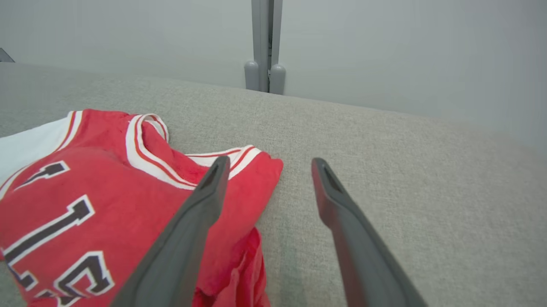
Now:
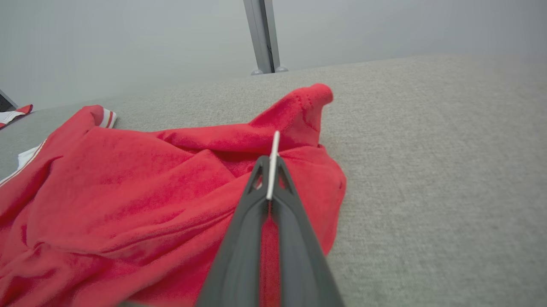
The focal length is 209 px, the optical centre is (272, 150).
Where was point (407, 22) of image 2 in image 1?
[421, 55]
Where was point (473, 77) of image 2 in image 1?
[454, 179]
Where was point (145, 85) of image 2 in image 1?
[126, 45]
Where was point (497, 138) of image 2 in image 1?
[442, 280]
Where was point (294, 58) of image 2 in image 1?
[294, 59]
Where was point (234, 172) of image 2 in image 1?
hidden
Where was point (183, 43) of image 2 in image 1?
[174, 10]
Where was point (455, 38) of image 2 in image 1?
[463, 83]
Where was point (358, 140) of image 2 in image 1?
[309, 247]
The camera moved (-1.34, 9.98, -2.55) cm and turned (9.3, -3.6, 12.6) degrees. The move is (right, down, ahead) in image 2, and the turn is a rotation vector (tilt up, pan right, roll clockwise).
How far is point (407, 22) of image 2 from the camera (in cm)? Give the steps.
Match in image 1: (421, 55)
Lens distortion: small
Corrected for the turn = (421, 55) rotated by (-9.3, 3.6, -12.6) degrees = (410, 60)
Disparity in y = 60 − 22 = 38 px
Pixels from centre = 60 − 150 = -90 px
Depth = (focal length × move down − pixels from centre × move ahead) ÷ disparity = (209 × 9.98 − (-90) × (-2.55)) ÷ 38 = (2085.82 − 229.5) ÷ 38 = 1856.32 ÷ 38 = 48.9 cm
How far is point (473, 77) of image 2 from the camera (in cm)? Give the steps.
Match in image 1: (454, 179)
Lens distortion: too large to triangulate
Estimated depth ≈ 22.0 cm
